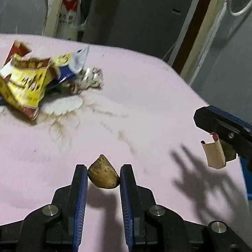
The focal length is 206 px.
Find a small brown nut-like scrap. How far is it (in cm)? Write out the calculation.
Position in the image: (103, 176)
Opposite edges: (93, 162), (113, 189)
Apparent span = sqrt((113 - 93)**2 + (189 - 162)**2) = 34 px
Real span ~ 2.0 cm
Distance from the camera = focal length * real span / apparent span = 206 * 2.0 / 34 = 12.1 cm
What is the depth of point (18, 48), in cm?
22.2
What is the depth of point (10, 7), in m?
0.60
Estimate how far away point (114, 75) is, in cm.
32.1
